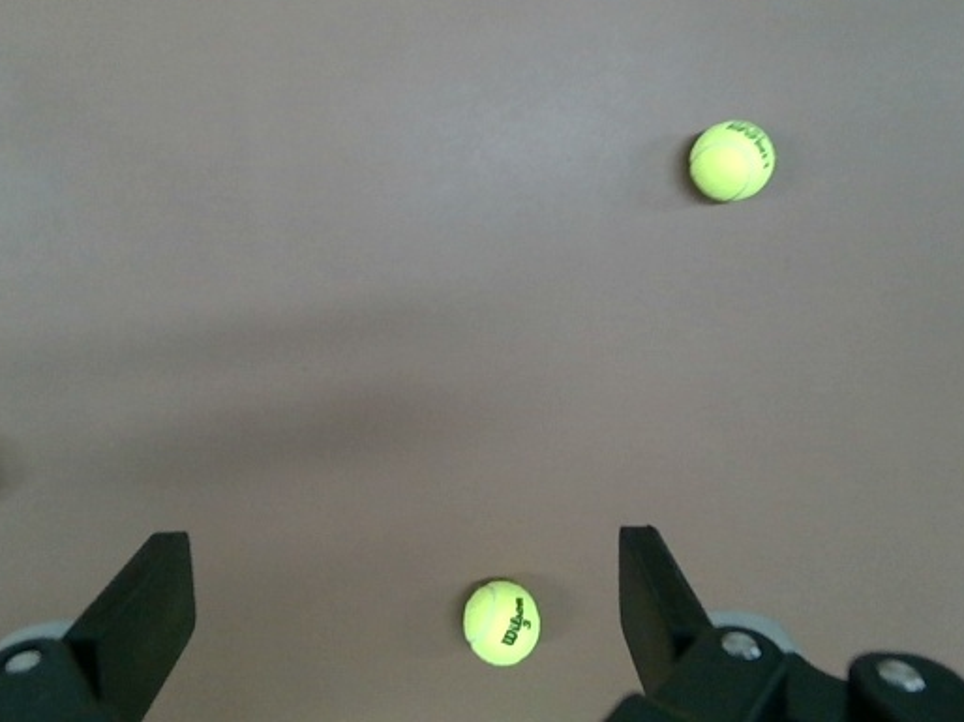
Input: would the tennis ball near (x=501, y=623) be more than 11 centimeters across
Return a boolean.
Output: false
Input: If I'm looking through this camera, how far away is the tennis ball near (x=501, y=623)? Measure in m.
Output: 0.628 meters
